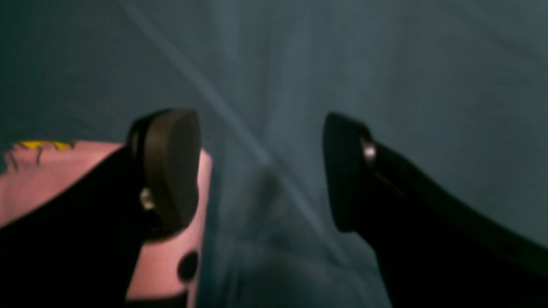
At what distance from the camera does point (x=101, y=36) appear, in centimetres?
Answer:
25.9
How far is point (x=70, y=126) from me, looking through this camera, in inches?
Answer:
10.2
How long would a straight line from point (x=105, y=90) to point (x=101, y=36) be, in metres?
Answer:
0.058
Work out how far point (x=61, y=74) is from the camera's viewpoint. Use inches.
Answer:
10.8
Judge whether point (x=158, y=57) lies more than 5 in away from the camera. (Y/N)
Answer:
Y.
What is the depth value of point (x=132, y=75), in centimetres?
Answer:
23.8
